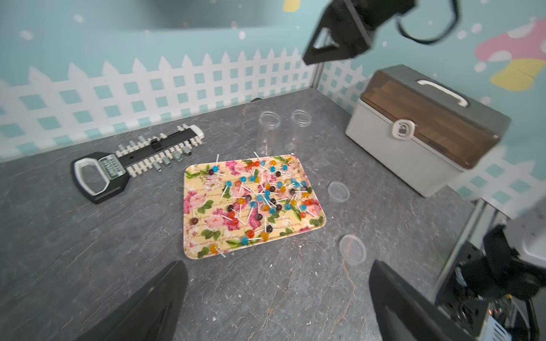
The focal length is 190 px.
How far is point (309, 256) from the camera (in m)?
0.388
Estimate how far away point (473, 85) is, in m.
0.528
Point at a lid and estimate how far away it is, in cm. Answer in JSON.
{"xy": [351, 245], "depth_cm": 41.7}
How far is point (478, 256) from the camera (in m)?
0.443
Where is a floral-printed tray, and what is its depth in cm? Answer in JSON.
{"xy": [215, 230], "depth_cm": 38.6}
